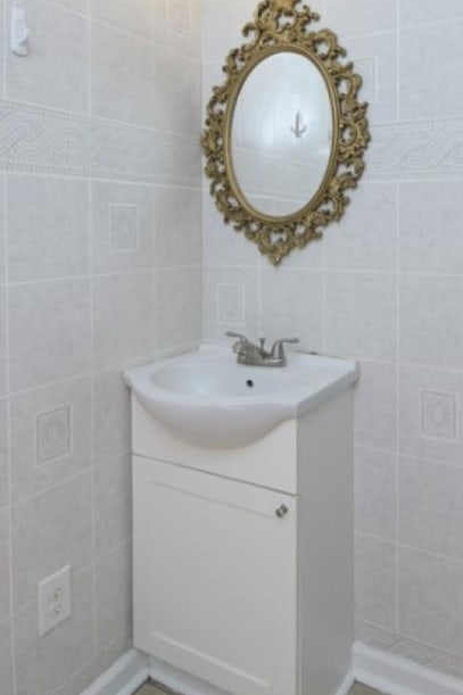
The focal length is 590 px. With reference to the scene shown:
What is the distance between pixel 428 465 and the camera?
1.58 meters

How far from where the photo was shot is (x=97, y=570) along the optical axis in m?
1.65

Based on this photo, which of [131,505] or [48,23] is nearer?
[48,23]

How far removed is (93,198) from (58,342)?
374 millimetres

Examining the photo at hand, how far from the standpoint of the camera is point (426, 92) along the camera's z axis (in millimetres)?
1422

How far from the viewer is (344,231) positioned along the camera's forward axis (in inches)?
63.4

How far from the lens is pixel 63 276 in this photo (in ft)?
4.76

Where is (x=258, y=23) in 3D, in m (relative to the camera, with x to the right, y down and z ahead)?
(0.08, -0.97, 1.65)

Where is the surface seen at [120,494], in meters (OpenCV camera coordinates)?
(-0.30, 0.39, 1.69)

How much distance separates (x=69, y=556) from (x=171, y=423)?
0.42 metres

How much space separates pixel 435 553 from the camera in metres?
1.60

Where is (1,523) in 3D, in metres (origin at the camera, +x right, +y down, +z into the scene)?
(-0.50, 0.38, 1.39)

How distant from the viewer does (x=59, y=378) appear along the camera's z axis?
1482 millimetres

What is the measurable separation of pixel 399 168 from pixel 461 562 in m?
1.05

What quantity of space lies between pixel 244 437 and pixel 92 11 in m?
1.12

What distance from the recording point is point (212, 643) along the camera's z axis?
5.25ft

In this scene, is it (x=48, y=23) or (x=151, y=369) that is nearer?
(x=48, y=23)

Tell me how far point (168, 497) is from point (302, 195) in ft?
2.96

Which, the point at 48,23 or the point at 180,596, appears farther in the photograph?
the point at 180,596

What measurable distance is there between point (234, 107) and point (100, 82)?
44cm

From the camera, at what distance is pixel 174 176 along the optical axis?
1.75m
